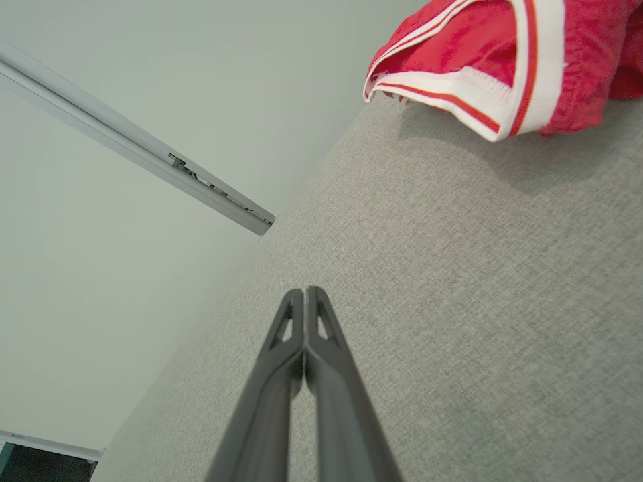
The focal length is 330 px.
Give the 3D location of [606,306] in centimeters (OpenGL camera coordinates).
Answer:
(10.9, -2.5, -13.1)

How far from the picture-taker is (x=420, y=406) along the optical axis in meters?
0.164

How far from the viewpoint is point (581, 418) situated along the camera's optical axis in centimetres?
11.9

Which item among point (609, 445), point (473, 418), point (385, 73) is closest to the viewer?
point (609, 445)

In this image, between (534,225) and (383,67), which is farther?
(383,67)

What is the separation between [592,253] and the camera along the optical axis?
14.4 centimetres

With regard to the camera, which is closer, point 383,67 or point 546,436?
point 546,436

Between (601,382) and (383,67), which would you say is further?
(383,67)

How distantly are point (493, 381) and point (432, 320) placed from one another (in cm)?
4.2

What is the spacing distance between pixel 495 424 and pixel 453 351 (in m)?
0.036

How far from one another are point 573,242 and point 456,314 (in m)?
0.061

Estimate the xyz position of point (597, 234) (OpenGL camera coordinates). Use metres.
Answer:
(0.117, 0.003, -0.146)

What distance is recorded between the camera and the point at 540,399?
0.428 feet

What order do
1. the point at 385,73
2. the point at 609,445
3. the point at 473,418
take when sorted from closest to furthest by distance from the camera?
1. the point at 609,445
2. the point at 473,418
3. the point at 385,73

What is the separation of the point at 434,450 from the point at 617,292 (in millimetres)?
99

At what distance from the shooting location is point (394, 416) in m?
0.171

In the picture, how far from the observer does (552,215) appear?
0.163 meters

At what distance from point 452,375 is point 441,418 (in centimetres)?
2.0

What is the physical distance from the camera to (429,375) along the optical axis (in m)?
0.169

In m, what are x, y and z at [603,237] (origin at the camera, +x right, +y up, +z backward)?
(0.118, 0.001, -0.144)

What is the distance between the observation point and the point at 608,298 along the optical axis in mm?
132

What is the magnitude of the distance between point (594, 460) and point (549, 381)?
2.8 cm

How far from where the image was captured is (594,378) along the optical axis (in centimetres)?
12.2
